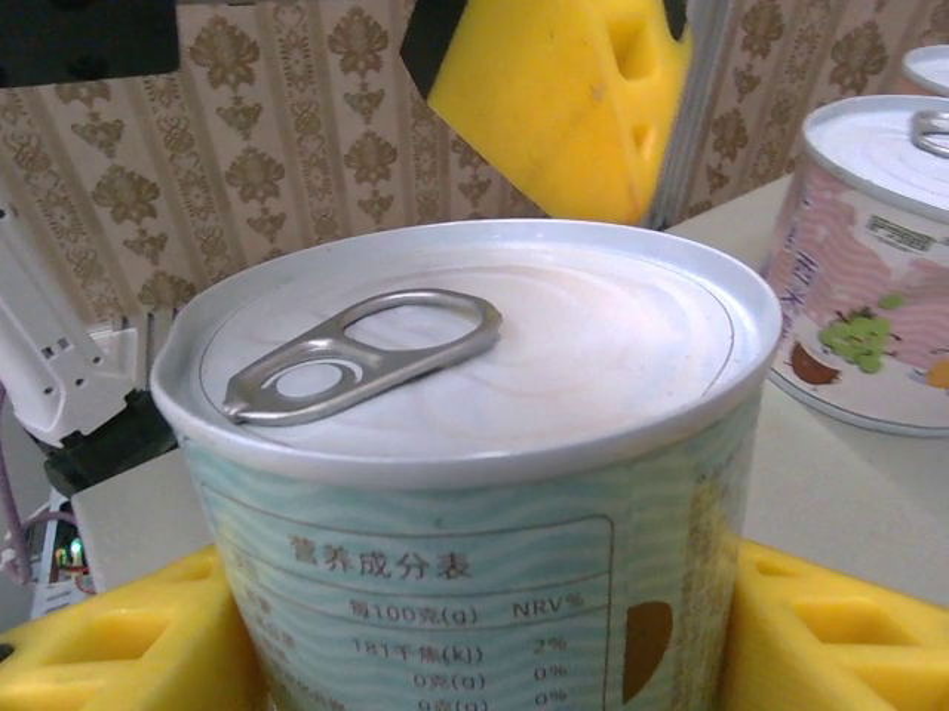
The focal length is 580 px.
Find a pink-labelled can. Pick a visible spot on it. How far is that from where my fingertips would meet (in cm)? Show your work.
Where the fingertips would meet: at (486, 575), depth ~ 9.3 cm
Pink-labelled can: at (875, 282), depth ~ 13.1 cm
Forward = object depth - fingertip depth = 13.1 - 9.3 = 3.8 cm
Right of the fingertips ~ 9.0 cm
Down from the fingertips ~ -5.2 cm
Straight-line distance = sqrt(forward**2 + right**2 + down**2) = sqrt(3.8**2 + 9.0**2 + (-5.2)**2) = 11.1 cm
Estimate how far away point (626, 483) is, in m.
0.047
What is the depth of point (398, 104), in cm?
69.6
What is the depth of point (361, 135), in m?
0.702
